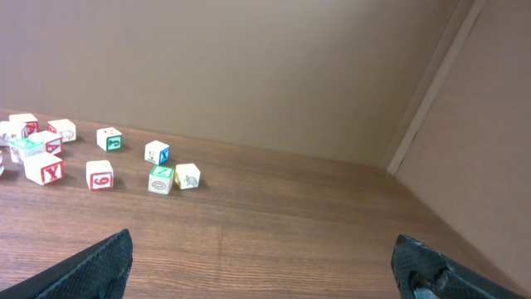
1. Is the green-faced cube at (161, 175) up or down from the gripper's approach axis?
down
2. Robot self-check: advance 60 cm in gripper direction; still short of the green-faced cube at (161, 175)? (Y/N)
N
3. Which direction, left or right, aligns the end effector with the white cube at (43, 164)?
left
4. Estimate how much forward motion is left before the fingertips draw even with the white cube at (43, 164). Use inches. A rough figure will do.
9 in
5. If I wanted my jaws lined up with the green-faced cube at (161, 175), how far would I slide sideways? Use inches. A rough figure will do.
left by 6 in
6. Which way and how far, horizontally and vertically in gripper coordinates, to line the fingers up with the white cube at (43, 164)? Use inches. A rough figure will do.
left by 12 in / down by 4 in
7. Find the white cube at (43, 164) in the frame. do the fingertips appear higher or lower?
lower
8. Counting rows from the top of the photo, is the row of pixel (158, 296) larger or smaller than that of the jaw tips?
larger
